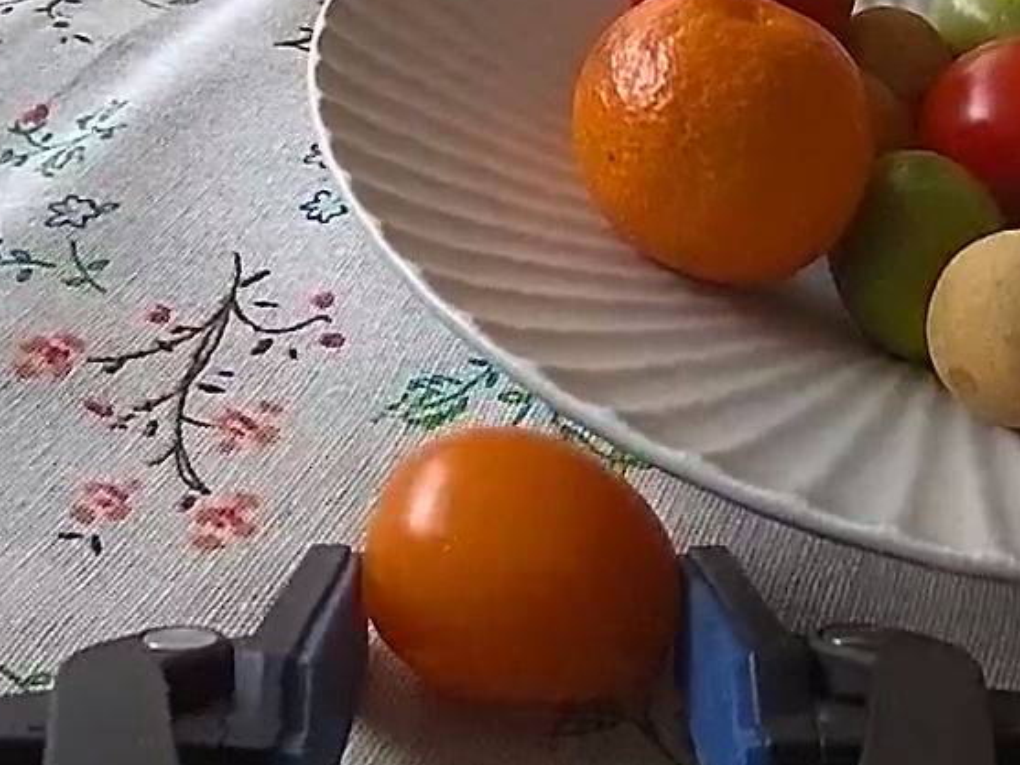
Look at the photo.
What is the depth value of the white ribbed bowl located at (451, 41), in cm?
That's 21.7 centimeters.
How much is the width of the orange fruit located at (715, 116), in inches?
About 1.6 inches across.
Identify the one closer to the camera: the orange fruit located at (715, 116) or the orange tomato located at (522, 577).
The orange tomato is closer.
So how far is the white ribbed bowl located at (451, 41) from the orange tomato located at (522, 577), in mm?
roughly 110 millimeters
